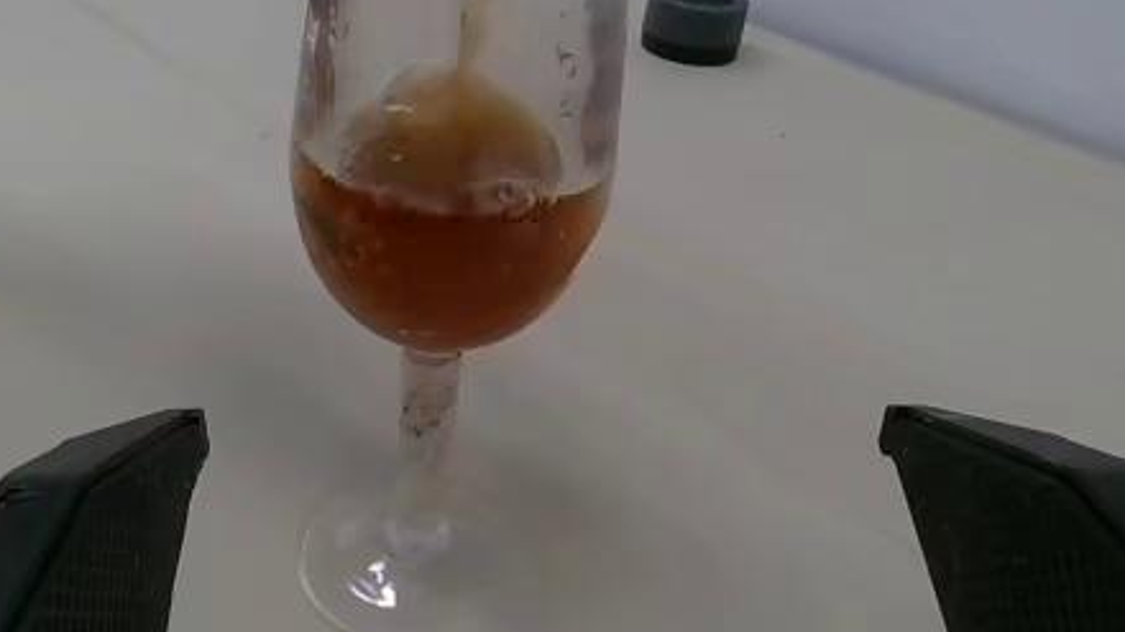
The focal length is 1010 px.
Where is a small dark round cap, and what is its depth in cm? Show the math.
Location: (694, 19)
Endpoints: (649, 14), (741, 33)
Apparent span = sqrt((741 - 649)^2 + (33 - 14)^2) = 94 px
Physical span ≈ 5.8 cm
Depth = focal length * physical span / apparent span = 1010 * 5.8 / 94 = 62.3 cm
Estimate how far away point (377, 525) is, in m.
0.29
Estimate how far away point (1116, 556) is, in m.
0.07
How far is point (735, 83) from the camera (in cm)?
60.7
